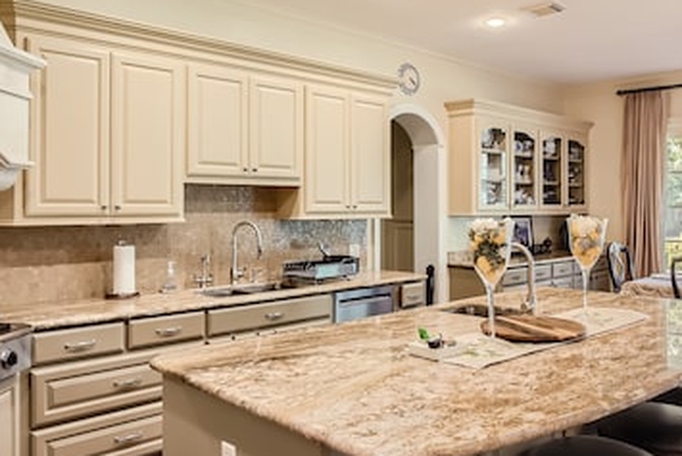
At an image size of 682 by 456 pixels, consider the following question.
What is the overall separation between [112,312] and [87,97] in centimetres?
118

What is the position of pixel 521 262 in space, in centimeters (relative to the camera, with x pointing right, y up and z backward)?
(188, -35, -625)

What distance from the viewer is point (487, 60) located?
6.07 m

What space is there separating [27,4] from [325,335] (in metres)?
2.27

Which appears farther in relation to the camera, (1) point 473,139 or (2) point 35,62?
(1) point 473,139

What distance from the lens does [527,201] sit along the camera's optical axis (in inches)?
259

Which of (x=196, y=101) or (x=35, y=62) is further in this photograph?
(x=196, y=101)

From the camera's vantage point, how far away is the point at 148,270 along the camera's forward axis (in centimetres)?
401

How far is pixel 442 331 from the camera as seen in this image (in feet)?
8.12

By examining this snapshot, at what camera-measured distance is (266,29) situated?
449 centimetres

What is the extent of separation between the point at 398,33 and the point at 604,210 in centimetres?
367

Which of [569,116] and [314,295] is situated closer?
[314,295]

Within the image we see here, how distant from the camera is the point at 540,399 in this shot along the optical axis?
1616 mm

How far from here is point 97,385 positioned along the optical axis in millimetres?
3182

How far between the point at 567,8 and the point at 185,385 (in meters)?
3.84

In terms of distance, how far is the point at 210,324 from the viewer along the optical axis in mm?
3571

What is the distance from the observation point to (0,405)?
2822 millimetres

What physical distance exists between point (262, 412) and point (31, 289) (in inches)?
97.4

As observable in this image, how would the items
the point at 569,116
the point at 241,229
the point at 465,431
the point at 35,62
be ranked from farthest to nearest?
the point at 569,116
the point at 241,229
the point at 35,62
the point at 465,431

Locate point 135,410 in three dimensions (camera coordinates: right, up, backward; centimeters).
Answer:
(-106, -95, -333)

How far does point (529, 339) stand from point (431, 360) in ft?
1.36

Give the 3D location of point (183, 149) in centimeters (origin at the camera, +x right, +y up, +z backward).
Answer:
(-95, 49, -381)

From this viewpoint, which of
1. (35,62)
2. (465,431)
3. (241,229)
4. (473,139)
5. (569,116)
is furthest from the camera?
(569,116)
